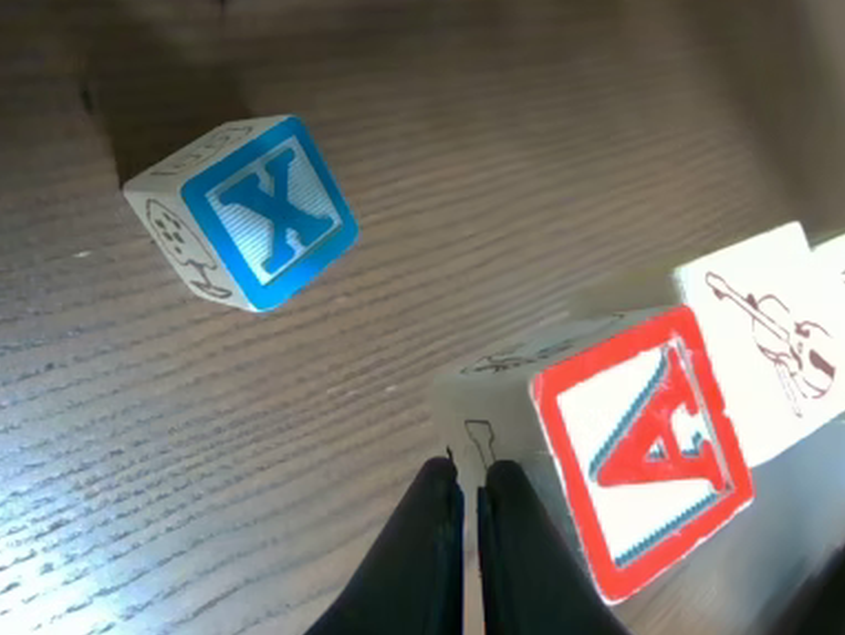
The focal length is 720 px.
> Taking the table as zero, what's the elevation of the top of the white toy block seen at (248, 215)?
31 mm.
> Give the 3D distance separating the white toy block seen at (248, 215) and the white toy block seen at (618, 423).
85 mm.
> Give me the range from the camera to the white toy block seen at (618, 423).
86 mm.
